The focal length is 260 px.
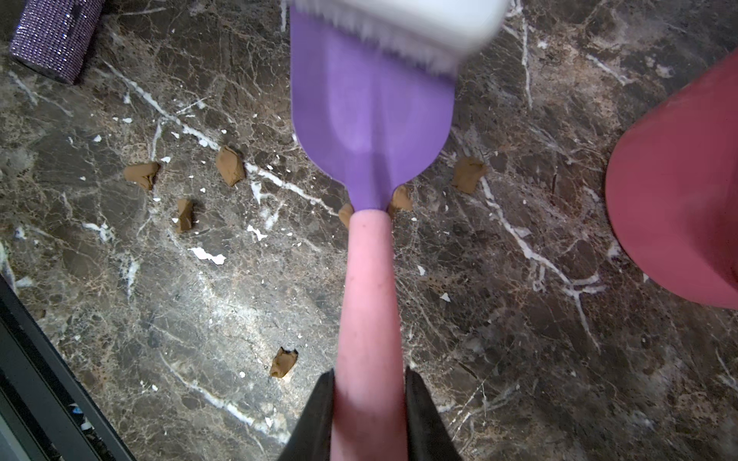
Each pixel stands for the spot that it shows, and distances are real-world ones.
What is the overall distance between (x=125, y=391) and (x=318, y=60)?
0.272m

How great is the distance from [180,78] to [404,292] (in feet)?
0.906

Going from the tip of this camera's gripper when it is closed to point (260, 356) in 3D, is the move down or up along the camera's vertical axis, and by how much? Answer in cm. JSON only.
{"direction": "down", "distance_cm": 3.9}

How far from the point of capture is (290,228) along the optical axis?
0.728ft

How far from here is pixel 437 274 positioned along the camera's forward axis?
214mm

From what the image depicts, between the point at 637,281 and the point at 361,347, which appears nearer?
the point at 361,347

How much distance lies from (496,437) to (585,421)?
69 millimetres

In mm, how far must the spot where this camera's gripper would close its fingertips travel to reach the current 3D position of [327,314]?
121

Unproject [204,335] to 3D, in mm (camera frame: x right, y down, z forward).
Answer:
(-132, 75, 212)

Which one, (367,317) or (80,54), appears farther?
(80,54)

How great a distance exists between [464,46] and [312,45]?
6.6 centimetres

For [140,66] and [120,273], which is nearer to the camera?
[120,273]

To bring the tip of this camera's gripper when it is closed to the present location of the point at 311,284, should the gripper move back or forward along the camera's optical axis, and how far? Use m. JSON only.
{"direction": "forward", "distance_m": 0.120}

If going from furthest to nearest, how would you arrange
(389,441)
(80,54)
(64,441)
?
(80,54)
(64,441)
(389,441)

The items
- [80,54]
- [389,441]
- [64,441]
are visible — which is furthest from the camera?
[80,54]

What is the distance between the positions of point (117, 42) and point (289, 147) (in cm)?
20.1

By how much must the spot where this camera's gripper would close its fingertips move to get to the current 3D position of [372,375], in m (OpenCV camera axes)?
(0.002, -0.012, -0.018)

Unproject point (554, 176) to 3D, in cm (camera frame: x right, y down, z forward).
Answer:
(16.2, -4.8, 22.2)

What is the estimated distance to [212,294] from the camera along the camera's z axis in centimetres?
21.6

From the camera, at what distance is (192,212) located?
22.6cm

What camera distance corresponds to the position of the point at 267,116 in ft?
0.775

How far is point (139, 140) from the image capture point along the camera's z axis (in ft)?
0.775

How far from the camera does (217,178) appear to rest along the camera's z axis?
0.753ft

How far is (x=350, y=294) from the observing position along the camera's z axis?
89 mm

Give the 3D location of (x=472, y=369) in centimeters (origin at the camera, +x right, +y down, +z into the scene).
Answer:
(8.5, 9.7, 20.4)

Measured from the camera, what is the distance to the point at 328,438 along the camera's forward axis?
2.49 inches

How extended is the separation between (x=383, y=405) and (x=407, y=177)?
81mm
